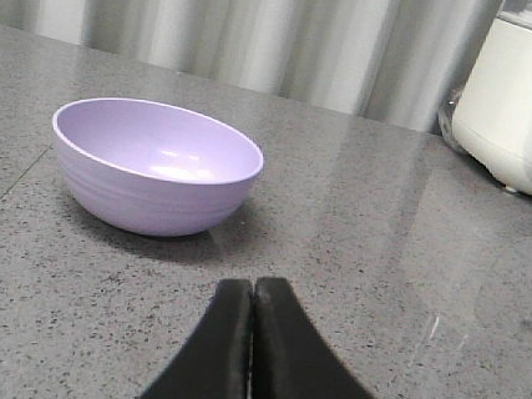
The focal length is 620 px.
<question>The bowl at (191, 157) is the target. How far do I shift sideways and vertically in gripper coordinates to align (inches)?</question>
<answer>1.8 in to the left, 3.3 in down</answer>
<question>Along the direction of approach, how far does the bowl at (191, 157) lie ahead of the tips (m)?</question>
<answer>0.330 m</answer>
